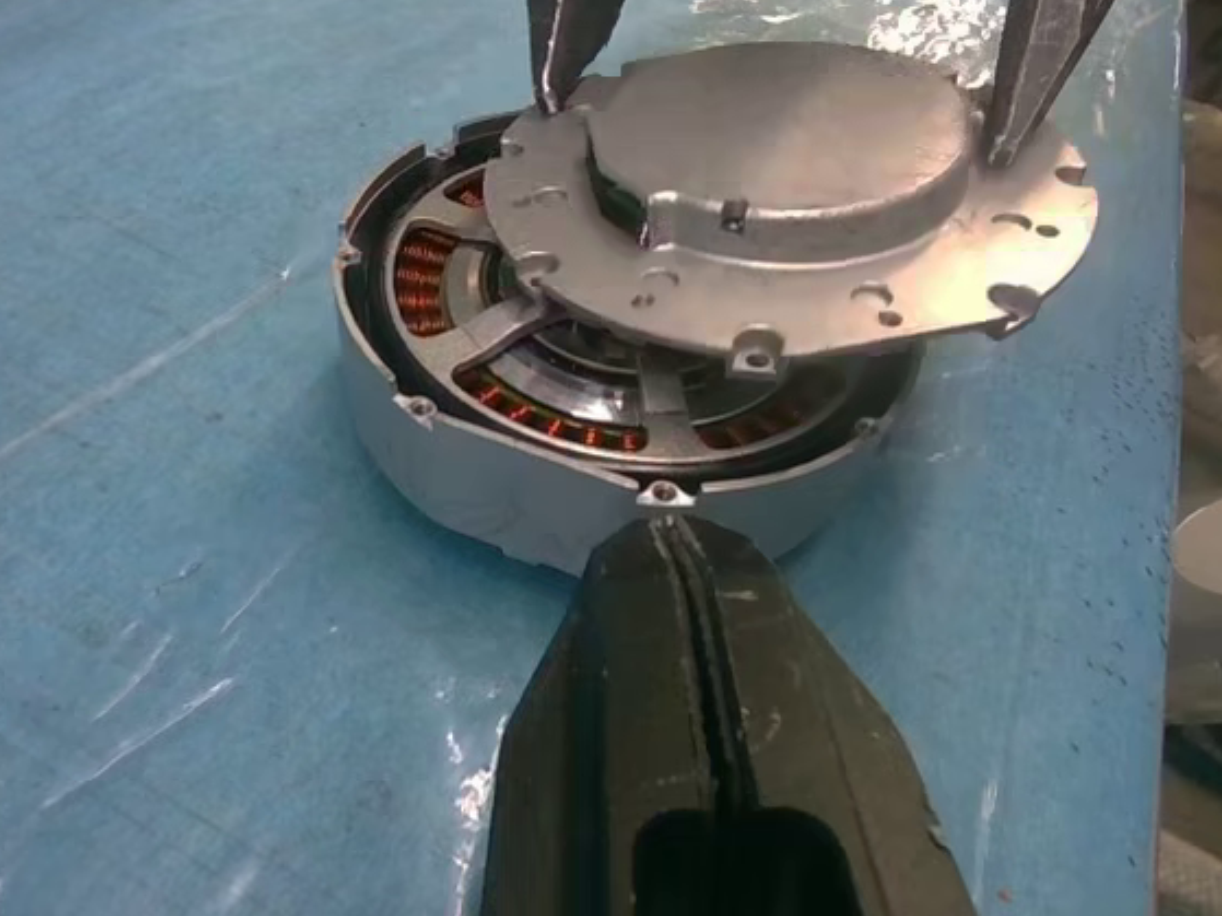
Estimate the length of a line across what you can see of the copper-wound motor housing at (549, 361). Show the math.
True span: about 8.5 cm
Edges: (344, 243), (825, 520)
Span in pixels = sqrt((825 - 344)^2 + (520 - 243)^2) = 555 px
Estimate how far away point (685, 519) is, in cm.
9.6
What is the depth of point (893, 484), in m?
0.16
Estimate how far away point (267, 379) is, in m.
0.16
